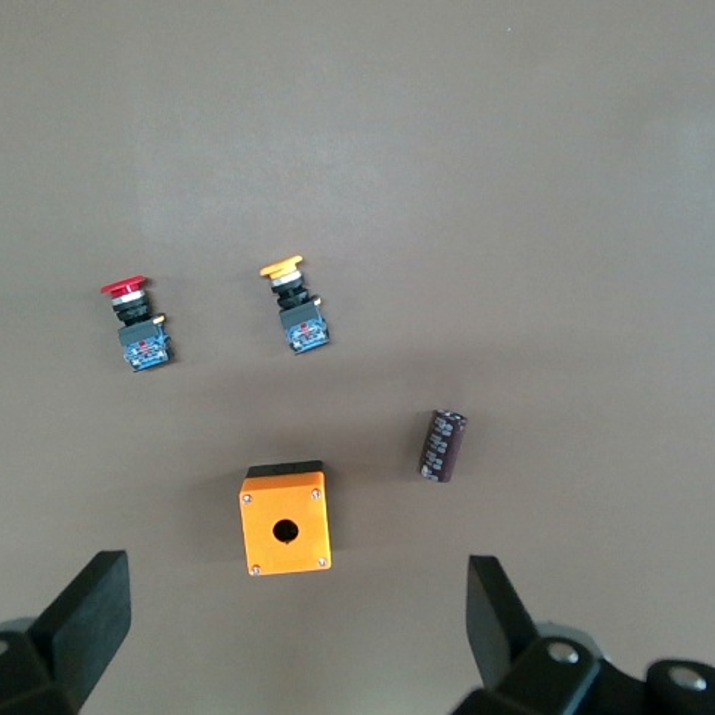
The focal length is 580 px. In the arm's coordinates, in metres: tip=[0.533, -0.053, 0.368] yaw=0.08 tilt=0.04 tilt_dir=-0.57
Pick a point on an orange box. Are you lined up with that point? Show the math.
Orange box: pixel (286, 519)
Spot straight below the gripper: (314, 369)
Offset right in the image ≈ -0.026 m
Offset up in the image ≈ -0.120 m
Image right, in the arm's axes = (cos(yaw), sin(yaw)) = (cos(0.08), sin(0.08)) = (0.997, 0.080)
Image up, in the arm's axes = (-sin(yaw), cos(yaw)) = (-0.080, 0.997)
Move = offset right · image right + offset up · image up = -0.026 · (0.997, 0.080) + (-0.120) · (-0.080, 0.997) = (-0.016, -0.122) m
Target = tip + move = (0.533, -0.053) + (-0.016, -0.122) = (0.517, -0.175) m
Length of the move = √((-0.016)² + (-0.122)²) = 0.123 m
Lined up (within 0.02 m)? 0.123 ≥ 0.02, so no
